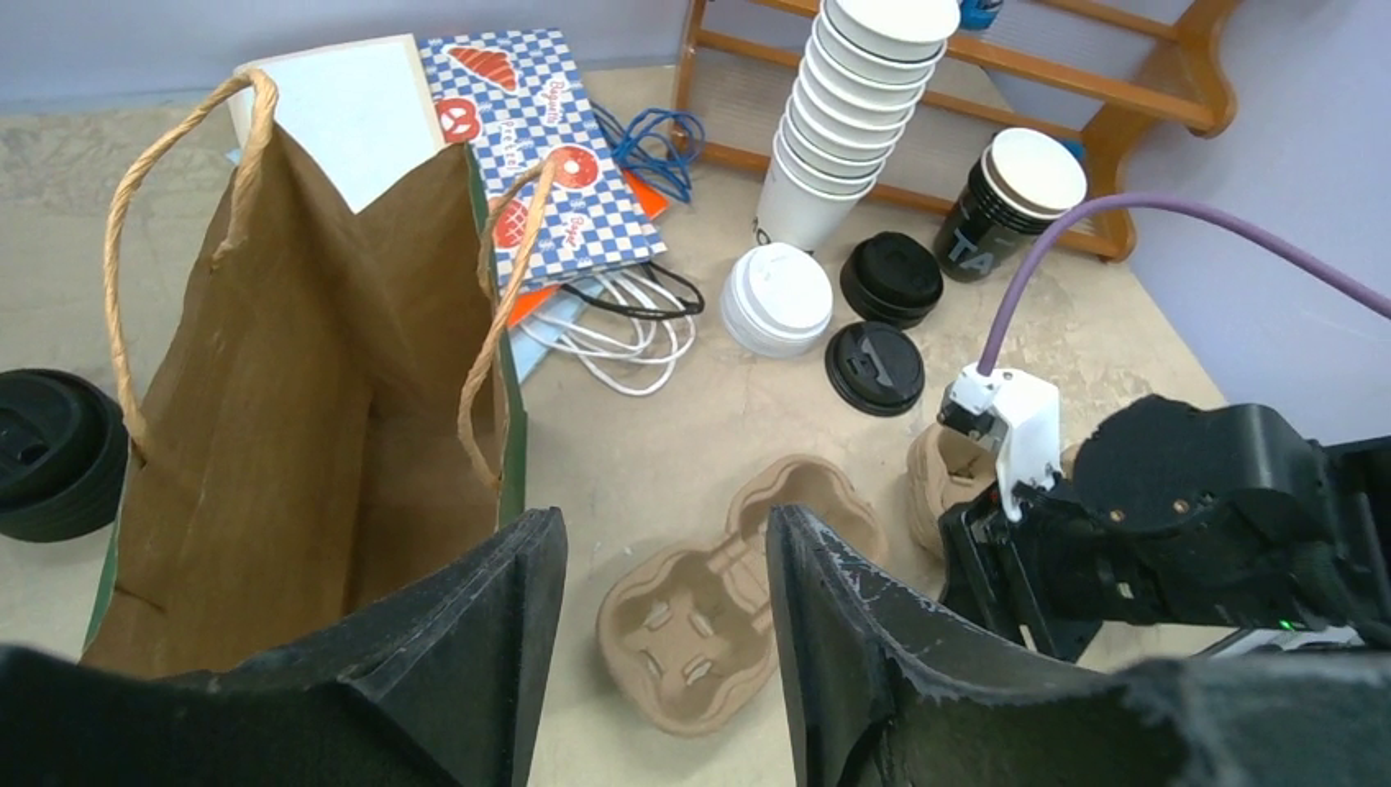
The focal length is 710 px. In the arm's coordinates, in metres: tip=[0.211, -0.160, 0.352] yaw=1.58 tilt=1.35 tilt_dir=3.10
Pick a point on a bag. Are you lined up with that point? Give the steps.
Bag: pixel (315, 487)
Going straight down, the gripper lands at: (567, 703)
Gap right in the picture ≈ -0.143 m
Gap up in the picture ≈ 0.085 m
Picture right, in the arm's axes = (cos(yaw), sin(yaw)) = (cos(1.58), sin(1.58)) = (-0.009, 1.000)
Picture up, in the arm's axes = (-sin(yaw), cos(yaw)) = (-1.000, -0.009)
Move = gap right · picture right + gap up · picture up = -0.143 · (-0.009, 1.000) + 0.085 · (-1.000, -0.009) = (-0.084, -0.144) m
Target = tip + move = (0.211, -0.160) + (-0.084, -0.144) = (0.127, -0.304) m
Length of the move = √((-0.084)² + (-0.144)²) = 0.167 m
Lined up (within 0.02 m)? 0.167 ≥ 0.02, so no
